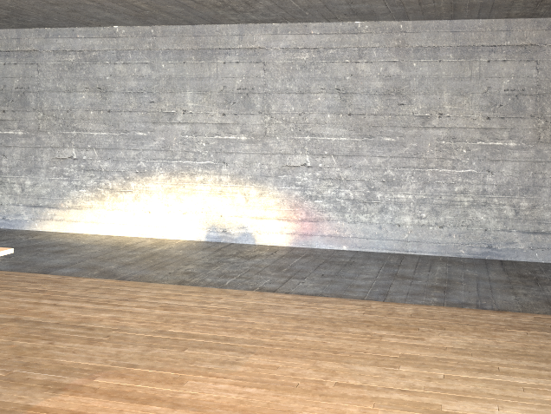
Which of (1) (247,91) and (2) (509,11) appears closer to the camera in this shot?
(2) (509,11)

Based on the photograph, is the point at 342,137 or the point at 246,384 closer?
the point at 246,384

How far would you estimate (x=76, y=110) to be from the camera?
948cm

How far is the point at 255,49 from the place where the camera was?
889 cm

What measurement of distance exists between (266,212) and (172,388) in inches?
212

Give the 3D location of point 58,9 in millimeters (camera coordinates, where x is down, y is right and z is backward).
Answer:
(-2116, -2333, -7954)

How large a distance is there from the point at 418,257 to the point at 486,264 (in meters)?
0.72

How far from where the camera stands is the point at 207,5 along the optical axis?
300 inches

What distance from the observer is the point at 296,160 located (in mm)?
8894

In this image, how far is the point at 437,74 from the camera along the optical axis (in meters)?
8.45

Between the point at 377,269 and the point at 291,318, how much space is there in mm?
2601

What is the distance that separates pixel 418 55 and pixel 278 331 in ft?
15.3

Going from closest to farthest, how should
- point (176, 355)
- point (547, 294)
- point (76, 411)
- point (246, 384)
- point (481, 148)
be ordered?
point (76, 411)
point (246, 384)
point (176, 355)
point (547, 294)
point (481, 148)

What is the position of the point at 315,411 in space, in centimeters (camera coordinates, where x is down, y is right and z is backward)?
(89, 17, -349)

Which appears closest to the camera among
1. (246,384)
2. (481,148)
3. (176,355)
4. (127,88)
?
(246,384)

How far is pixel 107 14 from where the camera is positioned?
8270 millimetres

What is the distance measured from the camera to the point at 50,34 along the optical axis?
9.48 metres

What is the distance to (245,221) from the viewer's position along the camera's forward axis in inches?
358

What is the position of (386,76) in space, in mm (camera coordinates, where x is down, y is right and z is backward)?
(-1462, 1252, -8576)

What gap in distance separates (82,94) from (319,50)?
3.05 meters

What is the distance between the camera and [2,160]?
9785mm

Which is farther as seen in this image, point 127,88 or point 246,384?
point 127,88

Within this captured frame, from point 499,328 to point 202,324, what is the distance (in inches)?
75.2
